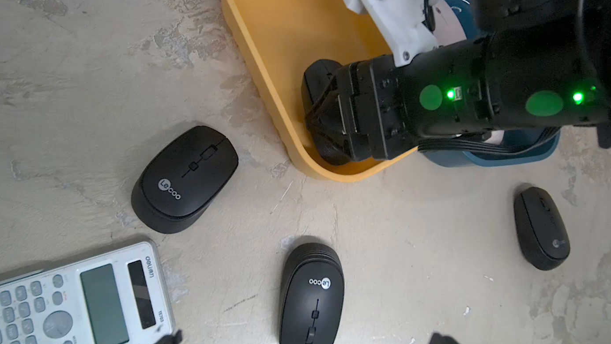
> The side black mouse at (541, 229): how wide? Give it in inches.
approx. 2.2 in
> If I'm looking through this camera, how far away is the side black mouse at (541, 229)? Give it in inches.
approx. 14.2 in
